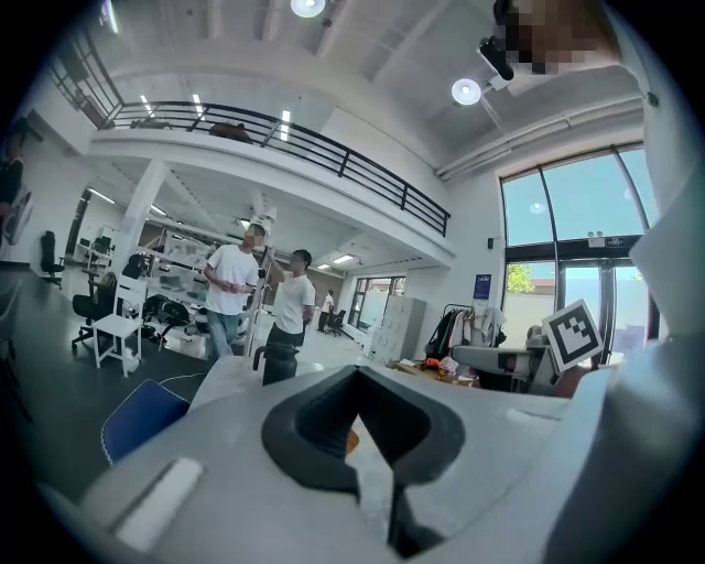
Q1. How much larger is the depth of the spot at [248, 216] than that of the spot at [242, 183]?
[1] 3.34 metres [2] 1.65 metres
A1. [2]

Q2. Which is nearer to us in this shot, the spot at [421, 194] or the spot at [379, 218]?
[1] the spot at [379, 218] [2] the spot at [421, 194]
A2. [1]

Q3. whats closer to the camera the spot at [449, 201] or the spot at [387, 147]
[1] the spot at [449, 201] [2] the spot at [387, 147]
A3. [2]

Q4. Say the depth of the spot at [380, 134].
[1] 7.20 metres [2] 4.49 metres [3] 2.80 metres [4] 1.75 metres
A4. [3]

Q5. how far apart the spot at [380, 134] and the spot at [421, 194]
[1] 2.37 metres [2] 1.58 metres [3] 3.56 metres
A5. [2]

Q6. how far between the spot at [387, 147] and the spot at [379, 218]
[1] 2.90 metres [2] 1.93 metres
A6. [2]

